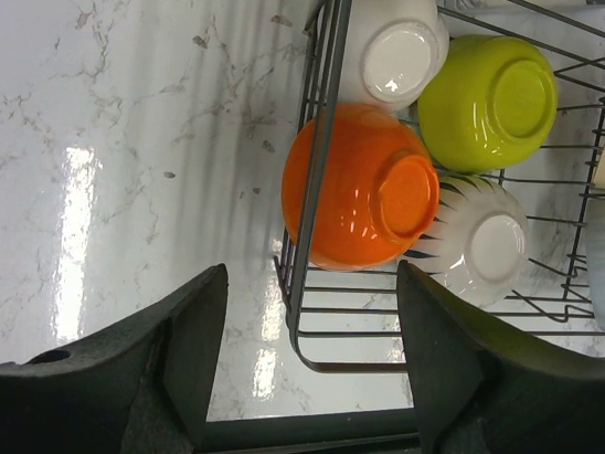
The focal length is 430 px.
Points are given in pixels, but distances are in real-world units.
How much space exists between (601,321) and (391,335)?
17.3 centimetres

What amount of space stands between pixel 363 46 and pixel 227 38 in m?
0.099

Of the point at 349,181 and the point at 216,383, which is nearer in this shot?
the point at 349,181

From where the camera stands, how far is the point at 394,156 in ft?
0.823

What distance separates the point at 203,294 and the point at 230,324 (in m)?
0.224

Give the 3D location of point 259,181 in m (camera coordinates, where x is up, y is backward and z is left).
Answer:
(0.034, -0.324, 0.032)

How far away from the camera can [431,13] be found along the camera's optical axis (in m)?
0.268

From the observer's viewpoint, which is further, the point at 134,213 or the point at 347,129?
the point at 134,213

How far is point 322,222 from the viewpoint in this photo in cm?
25.9

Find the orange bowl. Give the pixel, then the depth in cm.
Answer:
[359,188], 24.9 cm

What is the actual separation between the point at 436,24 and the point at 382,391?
0.304 meters

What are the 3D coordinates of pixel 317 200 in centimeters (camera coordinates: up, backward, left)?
(1.3, -21.6, -0.7)

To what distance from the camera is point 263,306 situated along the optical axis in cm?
34.1

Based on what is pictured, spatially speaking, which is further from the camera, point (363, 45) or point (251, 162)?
point (251, 162)

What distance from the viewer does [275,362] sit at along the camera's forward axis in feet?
1.154

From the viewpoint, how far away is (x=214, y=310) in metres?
0.132

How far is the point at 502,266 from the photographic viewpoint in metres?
0.316

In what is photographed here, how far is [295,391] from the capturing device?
36.2 cm
